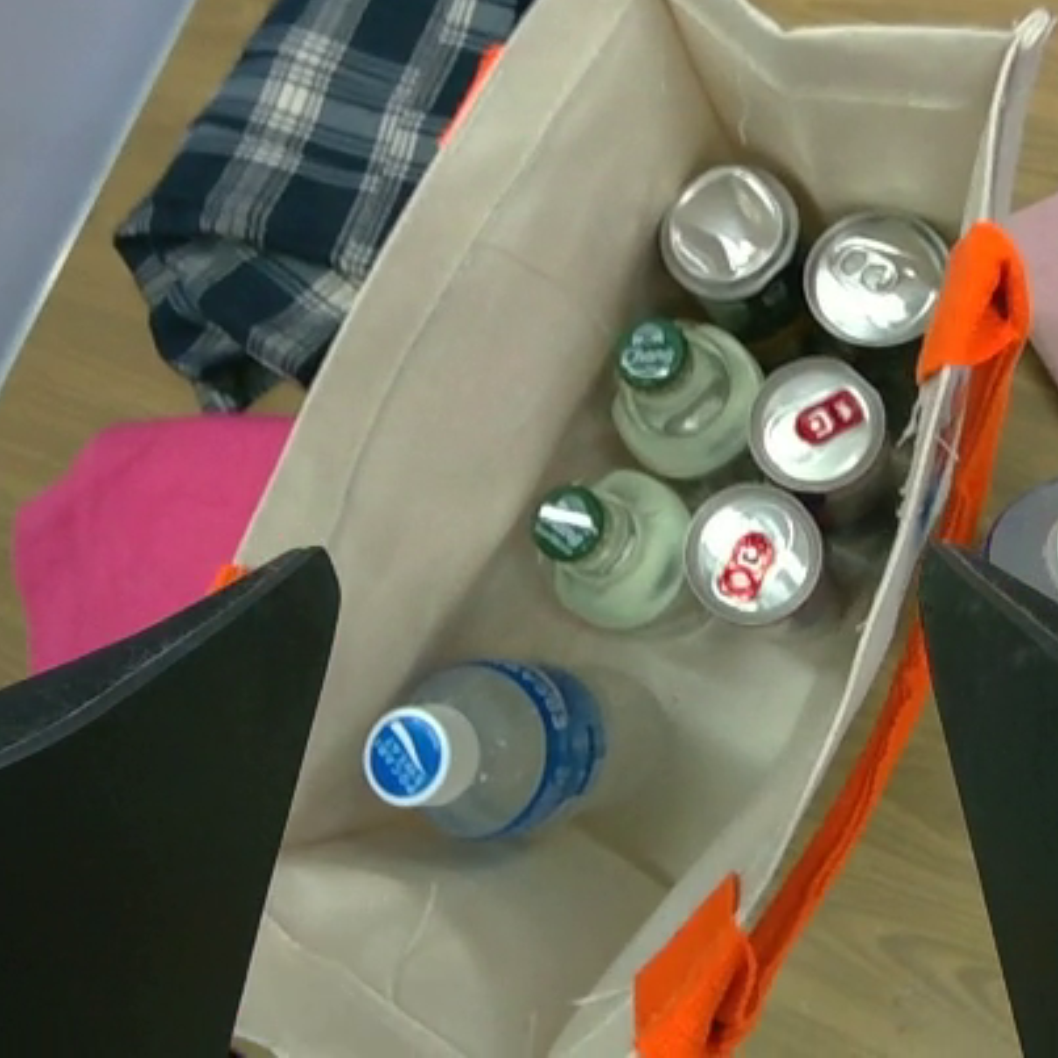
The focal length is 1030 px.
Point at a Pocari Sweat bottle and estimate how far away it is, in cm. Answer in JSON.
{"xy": [502, 749], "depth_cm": 34.0}
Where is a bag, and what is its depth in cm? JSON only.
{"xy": [460, 395], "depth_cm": 34.7}
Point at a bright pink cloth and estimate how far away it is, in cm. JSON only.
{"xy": [122, 544], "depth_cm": 57.1}
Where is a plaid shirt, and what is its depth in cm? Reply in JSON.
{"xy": [250, 245], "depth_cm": 58.9}
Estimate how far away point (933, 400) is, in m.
0.260
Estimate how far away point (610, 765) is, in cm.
50.7
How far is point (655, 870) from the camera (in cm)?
48.2
